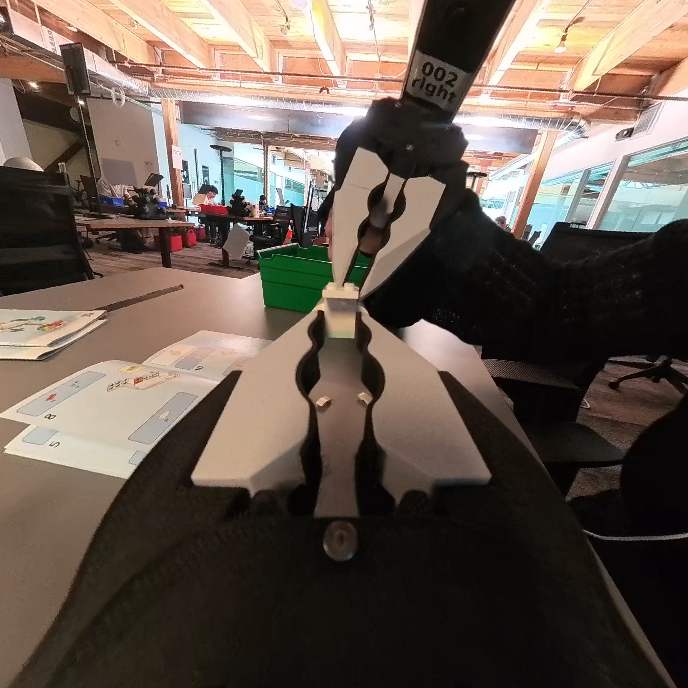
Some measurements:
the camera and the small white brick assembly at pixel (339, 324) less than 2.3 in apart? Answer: No.
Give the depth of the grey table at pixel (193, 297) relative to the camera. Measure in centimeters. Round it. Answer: Roughly 56 cm.
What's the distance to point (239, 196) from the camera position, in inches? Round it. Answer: Its depth is about 167 in.
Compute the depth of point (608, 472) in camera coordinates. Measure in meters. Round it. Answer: It's about 1.38 m away.
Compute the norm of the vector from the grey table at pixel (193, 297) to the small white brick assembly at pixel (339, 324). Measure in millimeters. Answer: It comes to 514 mm.
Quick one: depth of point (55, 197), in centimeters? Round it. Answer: Maybe 157 cm.
